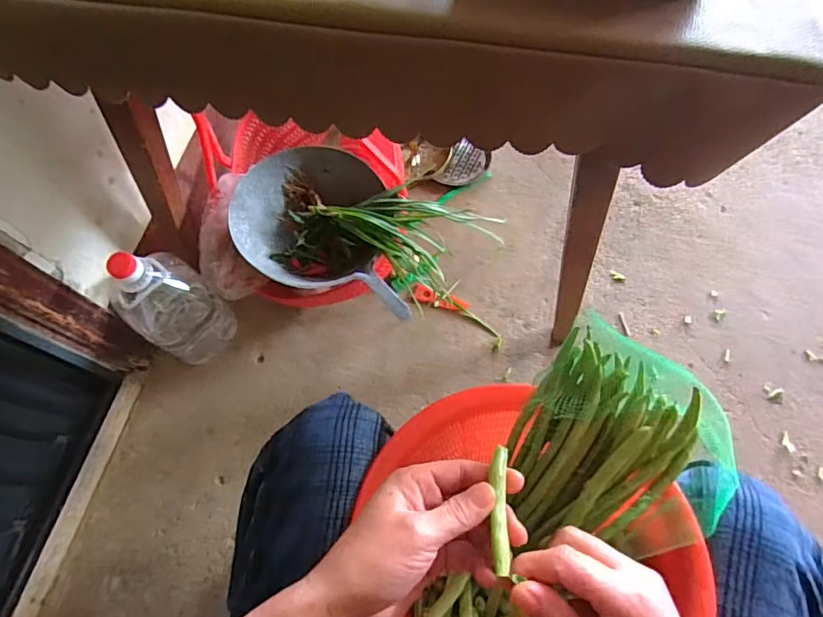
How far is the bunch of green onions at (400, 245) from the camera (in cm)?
79.1
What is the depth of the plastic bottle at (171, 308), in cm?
77.6
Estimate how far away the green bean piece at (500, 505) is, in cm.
29.5
